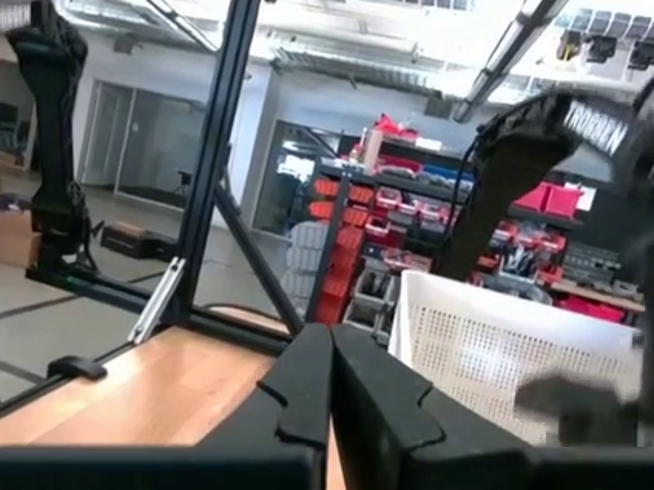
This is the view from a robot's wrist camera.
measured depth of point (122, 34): 15 feet
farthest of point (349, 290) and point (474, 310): Point (349, 290)
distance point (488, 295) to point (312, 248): 7 feet
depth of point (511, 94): 13 feet
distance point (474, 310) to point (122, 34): 17 feet
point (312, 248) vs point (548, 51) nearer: Point (312, 248)
